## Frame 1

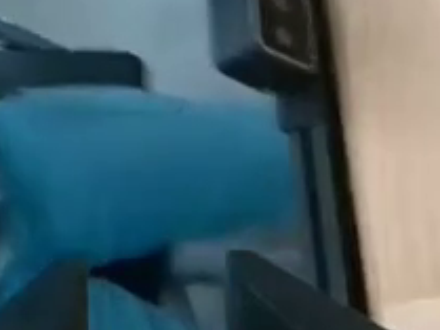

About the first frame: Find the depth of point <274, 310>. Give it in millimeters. 90
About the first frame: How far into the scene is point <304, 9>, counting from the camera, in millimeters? 339
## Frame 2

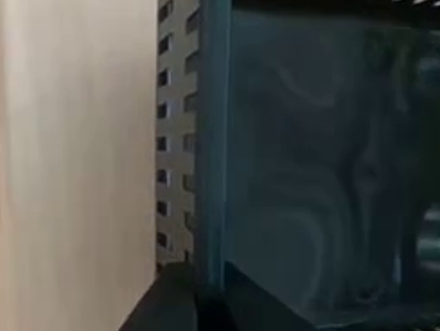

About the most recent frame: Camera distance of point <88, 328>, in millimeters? 295
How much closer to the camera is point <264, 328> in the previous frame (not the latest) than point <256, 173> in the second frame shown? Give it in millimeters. 160
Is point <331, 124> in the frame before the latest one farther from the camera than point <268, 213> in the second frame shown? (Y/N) Y
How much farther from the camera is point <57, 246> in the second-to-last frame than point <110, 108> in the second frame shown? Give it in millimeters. 254
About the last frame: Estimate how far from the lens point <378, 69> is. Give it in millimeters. 285
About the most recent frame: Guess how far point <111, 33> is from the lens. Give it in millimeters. 324
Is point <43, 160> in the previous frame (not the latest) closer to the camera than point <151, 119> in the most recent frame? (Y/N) N
